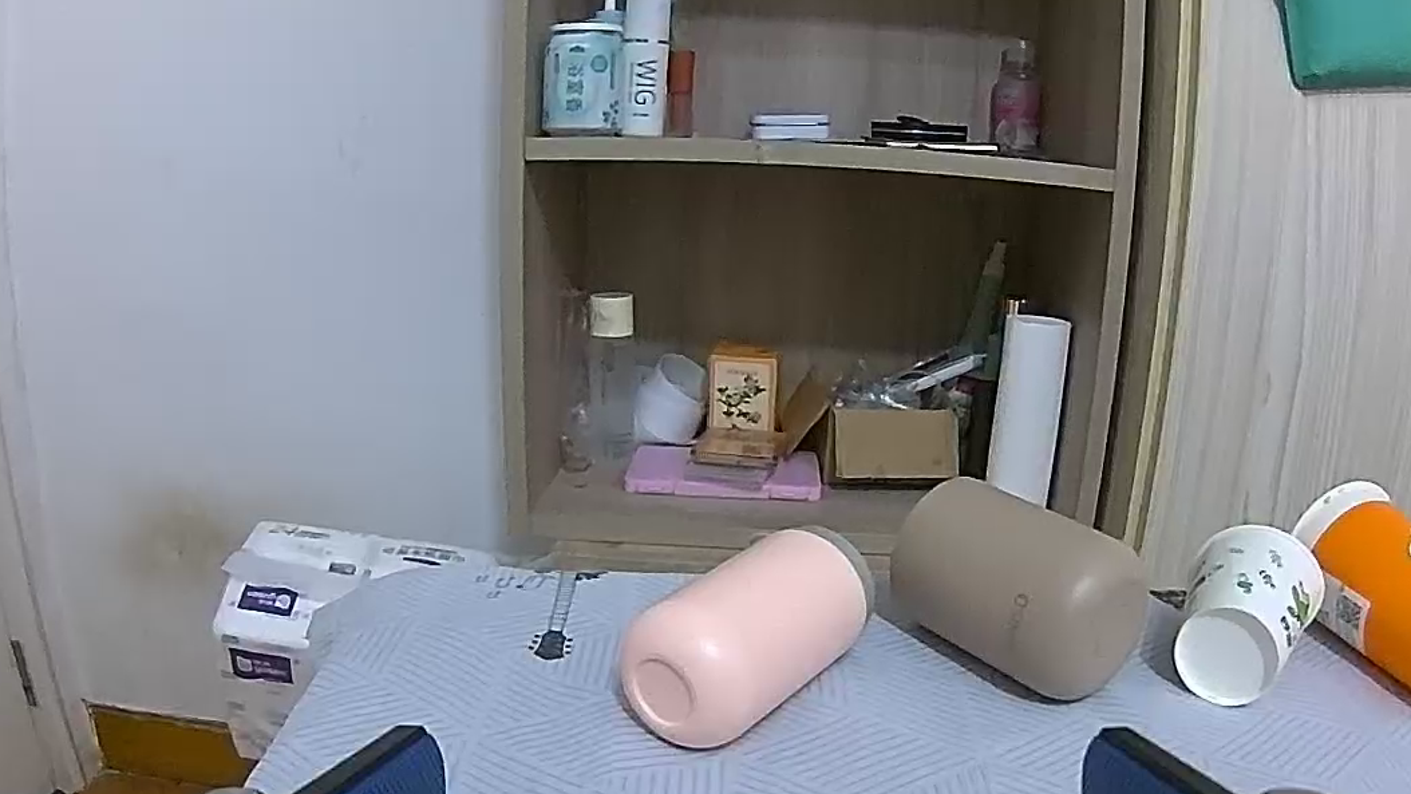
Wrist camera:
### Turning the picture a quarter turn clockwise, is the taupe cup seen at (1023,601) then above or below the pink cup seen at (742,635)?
below

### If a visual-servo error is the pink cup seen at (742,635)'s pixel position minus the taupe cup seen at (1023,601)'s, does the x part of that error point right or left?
left

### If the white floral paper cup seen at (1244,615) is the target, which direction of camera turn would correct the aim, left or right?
right

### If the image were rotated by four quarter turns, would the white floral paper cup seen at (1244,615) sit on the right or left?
right

